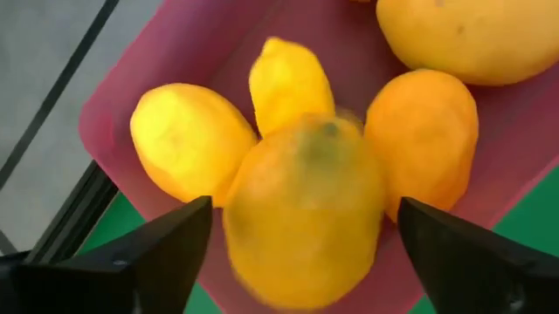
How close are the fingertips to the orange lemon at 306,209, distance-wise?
0.007m.
